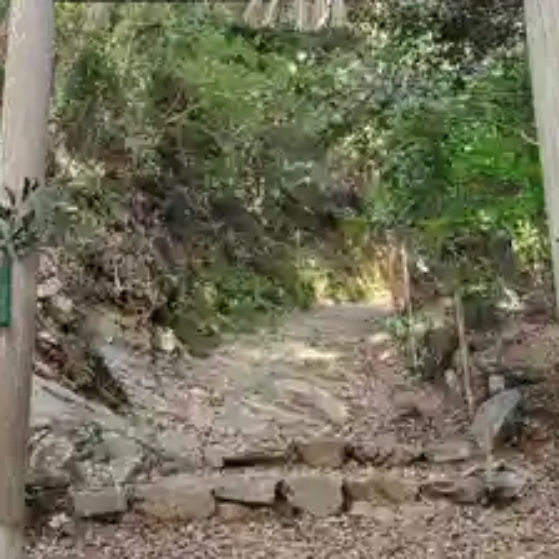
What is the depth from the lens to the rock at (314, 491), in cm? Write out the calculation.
Edge pixels: (284, 494), (344, 494)
Real size parallel to the image plane ~ 28.9 cm
Size in the image = 344 - 284 = 60 px
Focal length ~ 960 px
Distance from the camera = focal length * real size / size in the image = 960 * 28.9 / 60 = 462.4 cm
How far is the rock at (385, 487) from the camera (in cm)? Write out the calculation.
Edge pixels: (343, 485), (417, 489)
Real size parallel to the image plane ~ 36.5 cm
Size in the image = sqrt((417 - 343)**2 + (489 - 485)**2) = 74 px
Distance from the camera = focal length * real size / size in the image = 960 * 36.5 / 74 = 473.5 cm
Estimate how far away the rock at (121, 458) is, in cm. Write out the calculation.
Edge pixels: (120, 434), (120, 484)
Real size parallel to the image plane ~ 25.6 cm
Size in the image = 484 - 434 = 50 px
Distance from the camera = focal length * real size / size in the image = 960 * 25.6 / 50 = 491.5 cm
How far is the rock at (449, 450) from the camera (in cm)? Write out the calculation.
Edge pixels: (424, 454), (474, 451)
Real size parallel to the image plane ~ 28.2 cm
Size in the image = sqrt((474 - 424)**2 + (454 - 451)**2) = 50 px
Distance from the camera = focal length * real size / size in the image = 960 * 28.2 / 50 = 541.4 cm
